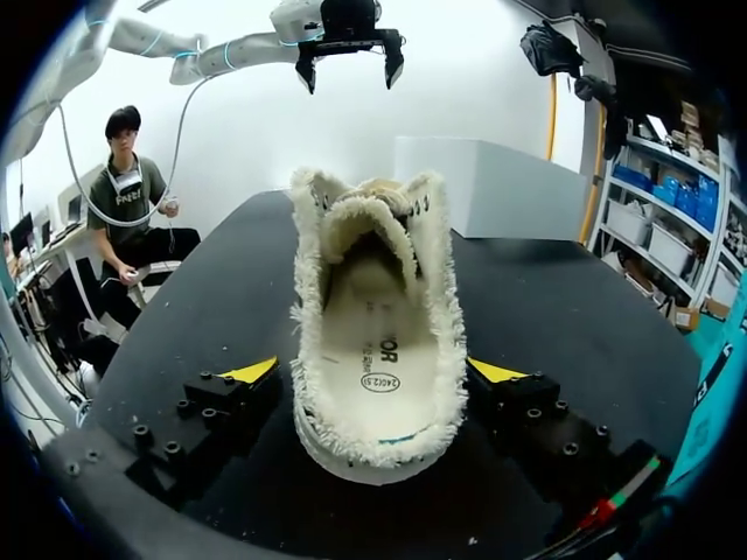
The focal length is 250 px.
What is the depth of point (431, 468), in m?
0.085
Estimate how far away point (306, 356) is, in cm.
8.7
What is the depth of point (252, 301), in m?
0.186
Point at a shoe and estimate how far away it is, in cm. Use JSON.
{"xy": [376, 351], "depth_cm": 11.9}
